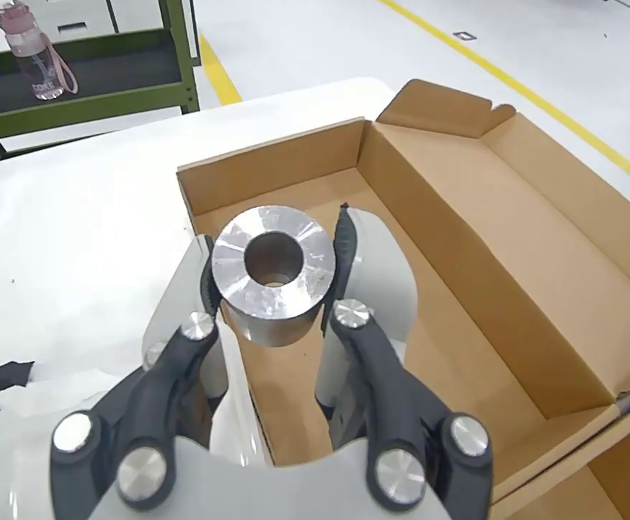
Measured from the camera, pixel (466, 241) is 0.297 m away.
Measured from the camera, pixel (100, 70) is 0.827 m away.
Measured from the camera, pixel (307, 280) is 0.110 m away.
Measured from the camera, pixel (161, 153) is 0.416 m away.
